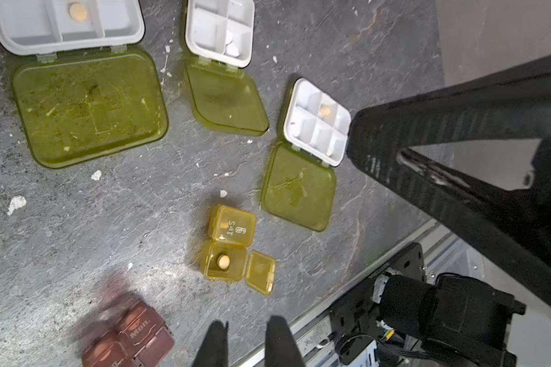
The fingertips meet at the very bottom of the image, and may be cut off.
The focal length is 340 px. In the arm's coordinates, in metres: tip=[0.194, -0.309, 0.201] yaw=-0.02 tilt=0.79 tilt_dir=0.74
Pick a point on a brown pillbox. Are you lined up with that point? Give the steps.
Brown pillbox: pixel (121, 357)
Where the gripper would land if it went straight down: (94, 234)
Gap right in the image ≈ 0.009 m
Gap up in the image ≈ -0.070 m
Image right, in the arm's axes = (cos(yaw), sin(yaw)) = (cos(-0.02), sin(-0.02)) = (1.000, -0.020)
Image up, in the arm's axes = (-sin(yaw), cos(yaw)) = (0.020, 1.000)
Move = gap right × image right + gap up × image up = 0.009 × (1.000, -0.020) + (-0.070) × (0.020, 1.000) = (0.008, -0.070) m
New position = tip + move = (0.194, -0.309) + (0.008, -0.070) = (0.202, -0.379) m
Distance to move = √(0.008² + (-0.070)²) = 0.070 m
Lined up (within 0.02 m)? 0.070 ≥ 0.02, so no
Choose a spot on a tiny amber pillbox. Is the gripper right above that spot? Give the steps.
Tiny amber pillbox: pixel (230, 250)
Where the gripper would land if it went straight down: (94, 234)
Gap right in the image ≈ 0.105 m
Gap up in the image ≈ -0.022 m
Image right, in the arm's axes = (cos(yaw), sin(yaw)) = (cos(-0.02), sin(-0.02)) = (1.000, -0.020)
Image up, in the arm's axes = (-sin(yaw), cos(yaw)) = (0.020, 1.000)
Move = gap right × image right + gap up × image up = 0.105 × (1.000, -0.020) + (-0.022) × (0.020, 1.000) = (0.105, -0.024) m
New position = tip + move = (0.194, -0.309) + (0.105, -0.024) = (0.299, -0.333) m
Distance to move = √(0.105² + (-0.024)²) = 0.108 m
Lined up (within 0.02 m)? 0.108 ≥ 0.02, so no
